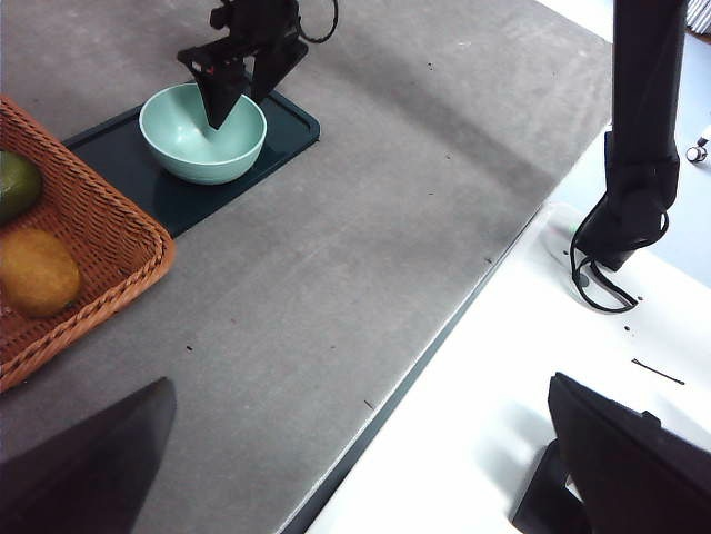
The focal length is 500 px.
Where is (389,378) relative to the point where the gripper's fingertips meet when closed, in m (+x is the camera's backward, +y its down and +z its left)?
(-0.325, 0.069, -0.022)

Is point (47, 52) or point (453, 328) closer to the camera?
point (453, 328)

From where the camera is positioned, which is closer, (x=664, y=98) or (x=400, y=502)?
(x=400, y=502)

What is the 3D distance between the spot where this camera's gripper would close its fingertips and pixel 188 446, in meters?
0.31

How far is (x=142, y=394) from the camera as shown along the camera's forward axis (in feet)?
0.36

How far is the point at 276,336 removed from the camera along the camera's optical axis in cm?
44.9

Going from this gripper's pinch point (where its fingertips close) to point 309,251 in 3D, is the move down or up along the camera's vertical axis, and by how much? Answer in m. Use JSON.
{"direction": "up", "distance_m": 0.046}

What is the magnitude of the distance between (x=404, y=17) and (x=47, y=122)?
1.807 ft

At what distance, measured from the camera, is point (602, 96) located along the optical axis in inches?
31.58

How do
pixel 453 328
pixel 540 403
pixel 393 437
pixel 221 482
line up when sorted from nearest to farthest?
pixel 221 482, pixel 393 437, pixel 540 403, pixel 453 328

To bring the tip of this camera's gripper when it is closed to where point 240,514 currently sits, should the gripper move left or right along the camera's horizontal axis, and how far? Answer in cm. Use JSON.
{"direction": "left", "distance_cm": 8.9}

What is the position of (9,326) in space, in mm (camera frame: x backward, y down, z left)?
(-398, 46, 279)

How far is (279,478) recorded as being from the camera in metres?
0.38

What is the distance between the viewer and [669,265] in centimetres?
59.9

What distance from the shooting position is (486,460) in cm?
42.1

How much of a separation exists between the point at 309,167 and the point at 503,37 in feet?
1.58

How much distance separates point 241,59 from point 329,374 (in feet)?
1.04

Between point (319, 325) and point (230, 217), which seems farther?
point (230, 217)

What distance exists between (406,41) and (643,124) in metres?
0.44

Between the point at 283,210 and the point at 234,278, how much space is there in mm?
101

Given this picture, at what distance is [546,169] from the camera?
66.7 centimetres

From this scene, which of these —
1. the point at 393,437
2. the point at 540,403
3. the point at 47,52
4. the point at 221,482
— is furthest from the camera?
the point at 47,52

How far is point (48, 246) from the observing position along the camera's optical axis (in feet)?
1.29

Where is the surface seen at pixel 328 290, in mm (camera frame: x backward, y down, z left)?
(-488, 23, 35)

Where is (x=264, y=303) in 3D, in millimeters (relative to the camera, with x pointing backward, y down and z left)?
(-466, 33, 92)

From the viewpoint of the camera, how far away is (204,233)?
1.637ft

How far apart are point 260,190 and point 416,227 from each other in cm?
17.5
